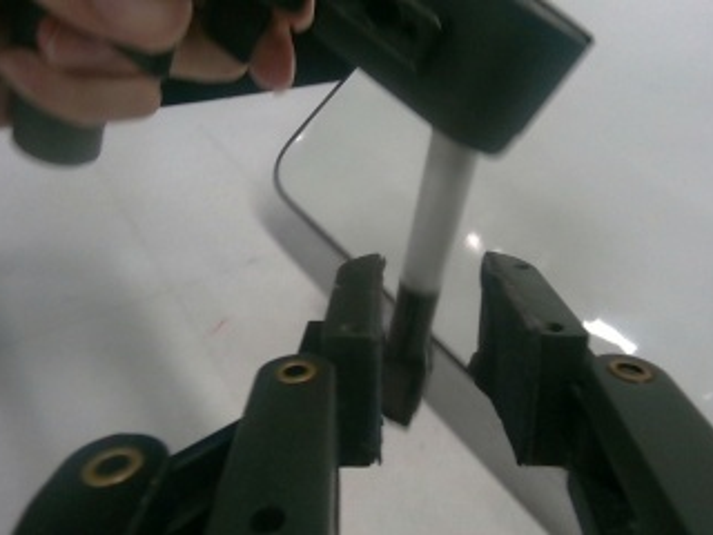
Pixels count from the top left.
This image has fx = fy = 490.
### Which is nearest the camera out of the spot at pixel <598, 348> and the spot at pixel <47, 420>?
Options: the spot at pixel <598, 348> | the spot at pixel <47, 420>
the spot at pixel <598, 348>

### In terms of distance to the camera, which is greater: the spot at pixel <453, 313> or the spot at pixel <642, 480>?
Options: the spot at pixel <453, 313> | the spot at pixel <642, 480>
the spot at pixel <453, 313>

### Estimate the true distance between the spot at pixel <47, 420> and the spot at pixel <110, 373>.
Options: 0.030 m | 0.051 m | 0.145 m | 0.086 m
0.030 m

### Find the depth of the spot at pixel <110, 373>.
Options: 0.236 m | 0.912 m | 0.464 m
0.236 m

### Q: distance between the spot at pixel <357, 154> and the spot at pixel <143, 355>?
Options: 0.059 m | 0.160 m | 0.097 m
0.160 m

### From this vantage point, how far off is the spot at pixel <143, 355>?
Options: 0.388 m | 0.246 m
0.246 m

### Q: distance between the spot at pixel <453, 313> and the spot at pixel <598, 348>?
Options: 0.014 m | 0.064 m | 0.029 m | 0.006 m
0.064 m

### Checking: how far is the spot at pixel <357, 154> from my camera right now?
Options: 0.293 m | 0.186 m
0.293 m

